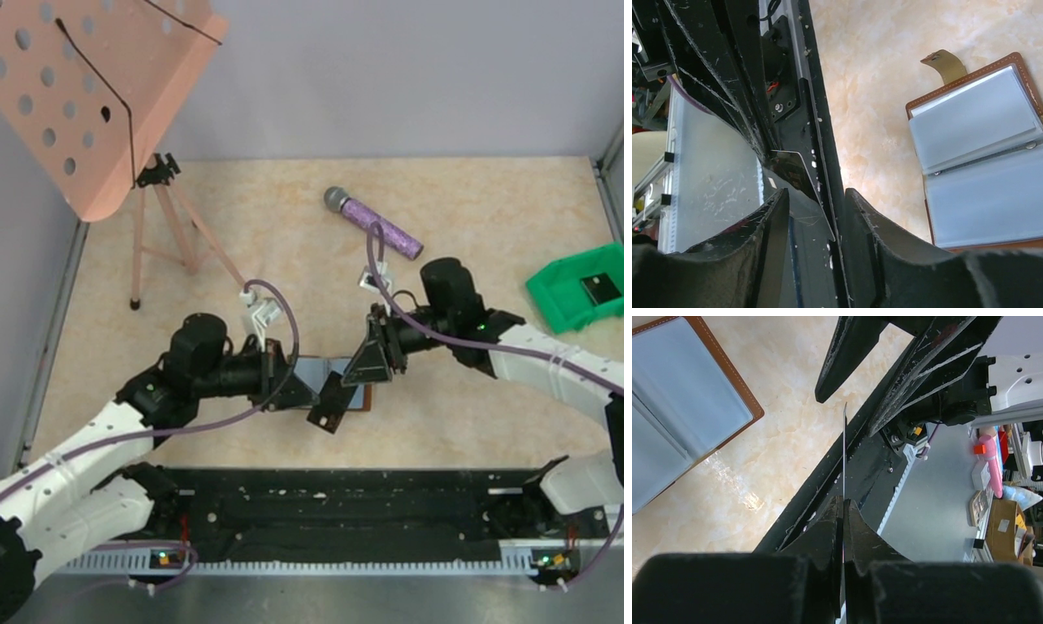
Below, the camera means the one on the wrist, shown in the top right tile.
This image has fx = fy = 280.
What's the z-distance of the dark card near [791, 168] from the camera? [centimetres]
15.9 cm.
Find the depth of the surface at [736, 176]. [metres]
0.490 m.
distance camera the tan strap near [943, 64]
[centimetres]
25.1 cm.
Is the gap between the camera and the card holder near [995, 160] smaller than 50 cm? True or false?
True.
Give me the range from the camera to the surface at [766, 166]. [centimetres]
18.0 cm.
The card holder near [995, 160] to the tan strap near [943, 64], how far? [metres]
0.095 m.
